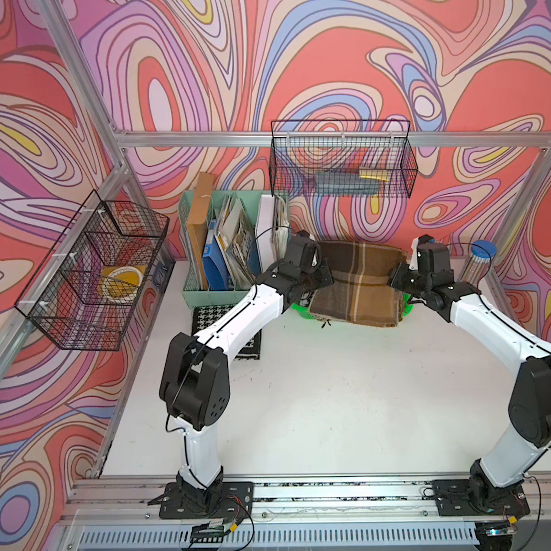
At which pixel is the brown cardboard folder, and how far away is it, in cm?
(198, 226), 84.7 cm
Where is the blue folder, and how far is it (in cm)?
(217, 275), 98.0 cm
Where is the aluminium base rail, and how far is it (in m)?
(350, 512), 0.740 m
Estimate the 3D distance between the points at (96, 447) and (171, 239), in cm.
67.4
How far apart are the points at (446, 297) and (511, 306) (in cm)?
66.2
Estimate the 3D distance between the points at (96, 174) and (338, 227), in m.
0.715
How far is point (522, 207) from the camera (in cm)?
106.6
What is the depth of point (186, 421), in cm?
53.3
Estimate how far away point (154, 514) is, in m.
0.732
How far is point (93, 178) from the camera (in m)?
0.850
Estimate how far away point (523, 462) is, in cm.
56.2
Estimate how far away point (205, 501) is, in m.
0.651
